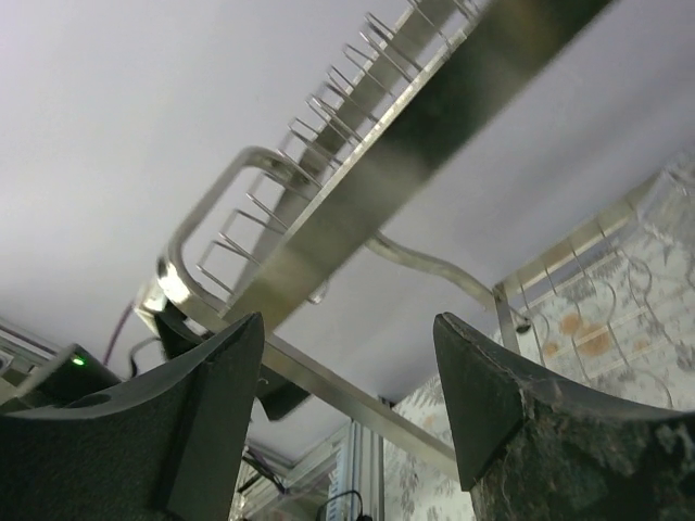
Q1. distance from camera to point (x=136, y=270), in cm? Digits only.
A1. 65.6

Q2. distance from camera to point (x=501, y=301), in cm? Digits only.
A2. 53.5

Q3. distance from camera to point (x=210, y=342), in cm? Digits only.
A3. 11.2

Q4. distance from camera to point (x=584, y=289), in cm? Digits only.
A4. 51.9

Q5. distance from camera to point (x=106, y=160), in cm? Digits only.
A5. 56.4

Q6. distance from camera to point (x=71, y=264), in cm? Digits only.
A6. 65.8

